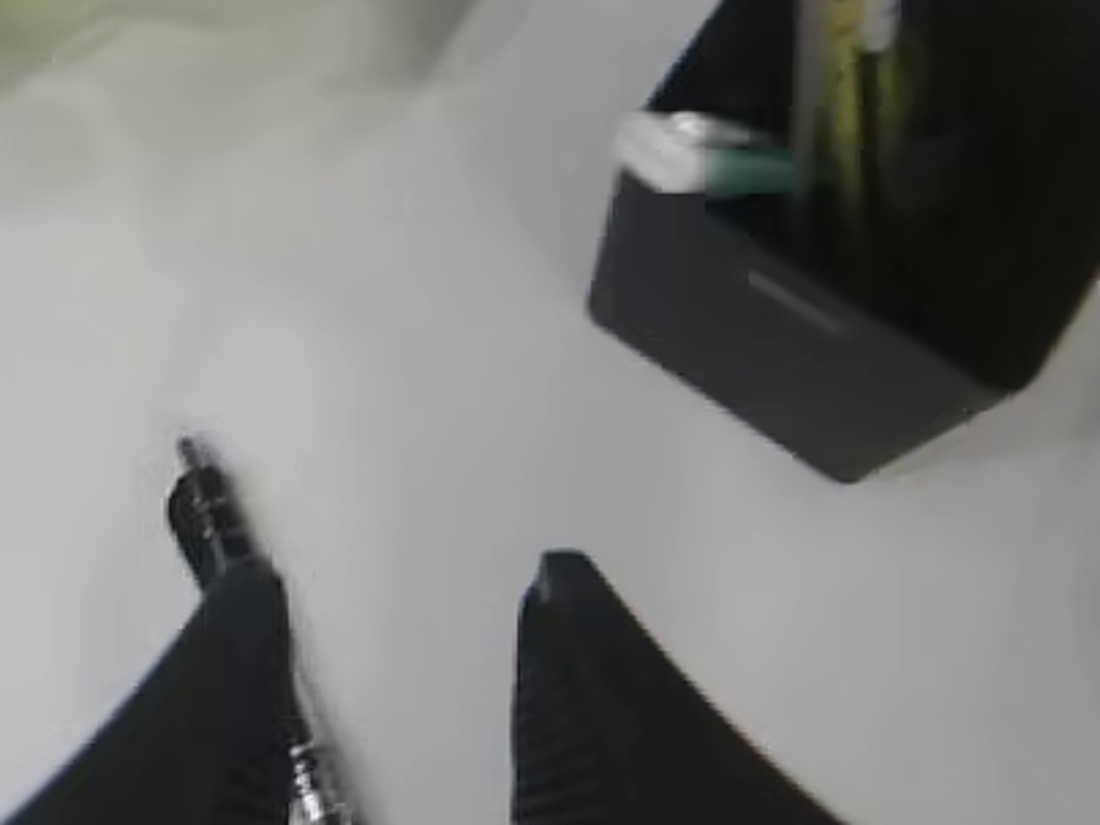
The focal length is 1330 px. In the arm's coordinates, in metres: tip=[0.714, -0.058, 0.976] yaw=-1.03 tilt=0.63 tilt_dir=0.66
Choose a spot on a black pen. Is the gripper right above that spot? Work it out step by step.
Black pen: at (202, 510)
Spot straight below the gripper: (450, 584)
Gap right in the image ≈ -0.057 m
Gap up in the image ≈ 0.018 m
Image right, in the arm's axes = (cos(yaw), sin(yaw)) = (cos(-1.03), sin(-1.03)) = (0.515, -0.857)
Image up, in the arm's axes = (-sin(yaw), cos(yaw)) = (0.857, 0.515)
Move = gap right * image right + gap up * image up = -0.057 * (0.515, -0.857) + 0.018 * (0.857, 0.515) = (-0.014, 0.058) m
Target = tip + move = (0.714, -0.058) + (-0.014, 0.058) = (0.700, 0.000) m
Length of the move = sqrt((-0.014)^2 + 0.058^2) = 0.060 m
Lined up (within 0.02 m)? 0.060 >= 0.02, so no
